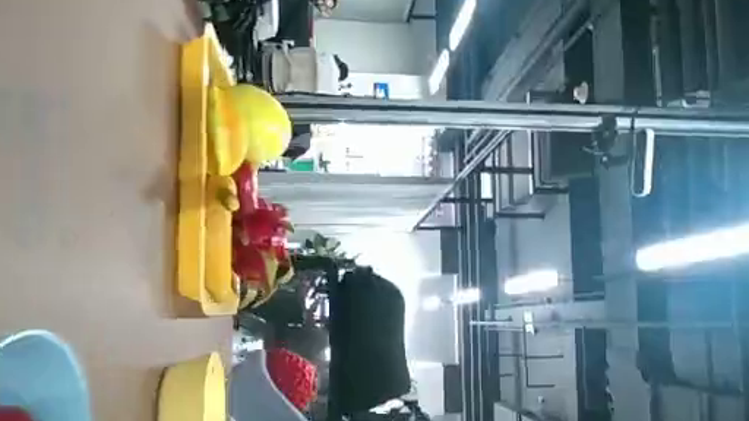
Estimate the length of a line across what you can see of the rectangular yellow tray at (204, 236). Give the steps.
Actual size ~ 31.0 cm
Edge pixels: (202, 37), (208, 315)
Size in pixels = sqrt((208 - 202)**2 + (315 - 37)**2) = 278 px
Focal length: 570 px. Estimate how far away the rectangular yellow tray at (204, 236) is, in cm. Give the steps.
Depth = focal length * actual size / size in pixels = 570 * 31.0 / 278 = 63.6 cm
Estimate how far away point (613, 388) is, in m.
4.649
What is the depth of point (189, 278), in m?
0.610
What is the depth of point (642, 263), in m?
3.468
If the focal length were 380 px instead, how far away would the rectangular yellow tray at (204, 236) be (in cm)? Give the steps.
Depth = focal length * actual size / size in pixels = 380 * 31.0 / 278 = 42.4 cm
